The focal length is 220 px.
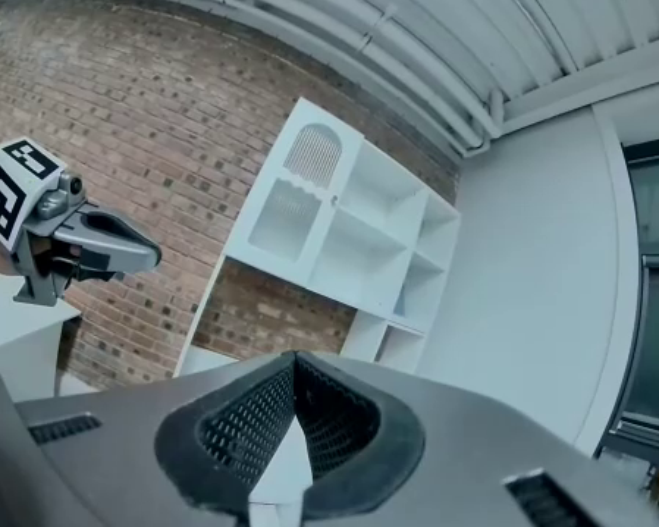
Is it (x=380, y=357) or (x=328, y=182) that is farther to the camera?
(x=380, y=357)

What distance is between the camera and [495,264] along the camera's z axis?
113.8cm

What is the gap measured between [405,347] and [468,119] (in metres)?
1.616

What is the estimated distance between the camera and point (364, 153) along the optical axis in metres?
0.916

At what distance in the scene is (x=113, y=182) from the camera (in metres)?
0.677

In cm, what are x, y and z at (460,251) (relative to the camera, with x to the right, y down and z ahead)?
(85.2, -6.6, 137.0)

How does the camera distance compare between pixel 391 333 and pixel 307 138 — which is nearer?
pixel 307 138

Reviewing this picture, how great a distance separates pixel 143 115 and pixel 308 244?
3.338 ft

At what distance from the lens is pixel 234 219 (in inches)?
36.86

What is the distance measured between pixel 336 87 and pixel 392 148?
51.7 cm

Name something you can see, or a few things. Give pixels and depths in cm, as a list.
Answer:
- white shelf hutch (335, 235): 107.4 cm

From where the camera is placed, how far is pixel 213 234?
0.900 metres

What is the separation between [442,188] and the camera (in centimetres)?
151.4

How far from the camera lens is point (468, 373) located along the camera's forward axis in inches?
40.80

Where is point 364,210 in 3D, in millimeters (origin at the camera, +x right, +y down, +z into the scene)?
(185, -271, 1134)

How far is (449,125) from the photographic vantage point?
130.3 cm

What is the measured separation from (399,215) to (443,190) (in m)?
0.703

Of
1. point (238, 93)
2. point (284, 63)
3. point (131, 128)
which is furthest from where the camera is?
point (284, 63)
